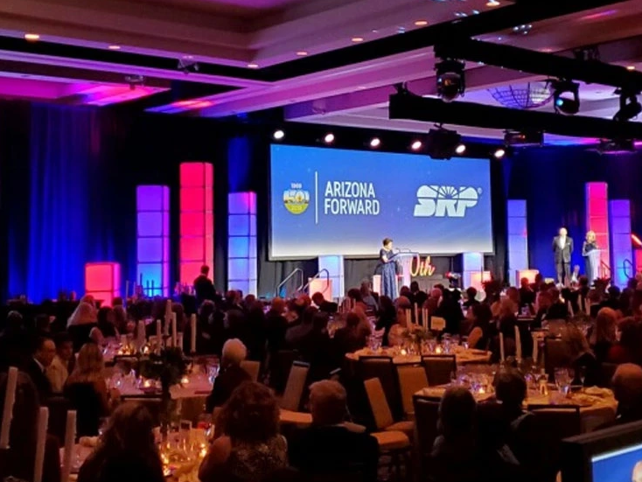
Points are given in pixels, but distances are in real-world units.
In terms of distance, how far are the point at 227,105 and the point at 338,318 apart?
4860mm

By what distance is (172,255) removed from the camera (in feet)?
53.2

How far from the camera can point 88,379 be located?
6.14 meters

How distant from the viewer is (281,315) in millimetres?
10591

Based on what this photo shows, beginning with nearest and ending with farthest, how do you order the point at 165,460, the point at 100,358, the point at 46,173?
the point at 165,460 < the point at 100,358 < the point at 46,173

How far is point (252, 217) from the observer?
663 inches

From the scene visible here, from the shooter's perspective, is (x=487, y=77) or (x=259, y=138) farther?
(x=259, y=138)

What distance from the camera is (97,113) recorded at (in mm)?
15034

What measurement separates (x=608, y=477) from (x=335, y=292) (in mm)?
16964

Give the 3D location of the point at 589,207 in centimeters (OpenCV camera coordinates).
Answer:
(637, -79, 2332)

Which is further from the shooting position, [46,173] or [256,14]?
[46,173]

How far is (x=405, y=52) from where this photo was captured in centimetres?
1027

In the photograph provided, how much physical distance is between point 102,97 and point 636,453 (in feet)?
46.9

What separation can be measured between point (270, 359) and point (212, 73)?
4000 millimetres

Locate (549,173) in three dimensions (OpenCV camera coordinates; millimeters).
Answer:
(5331, -1572, 22860)

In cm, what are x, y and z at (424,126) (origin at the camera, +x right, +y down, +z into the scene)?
(205, -227, 1946)

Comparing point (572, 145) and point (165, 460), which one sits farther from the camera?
point (572, 145)

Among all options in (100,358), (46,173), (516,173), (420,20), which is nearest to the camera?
(100,358)

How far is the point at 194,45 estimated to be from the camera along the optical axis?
10628mm

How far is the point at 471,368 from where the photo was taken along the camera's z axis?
7903 millimetres

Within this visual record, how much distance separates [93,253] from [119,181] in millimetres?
1194

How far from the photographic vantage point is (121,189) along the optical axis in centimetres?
1566

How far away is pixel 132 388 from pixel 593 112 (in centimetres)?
1333
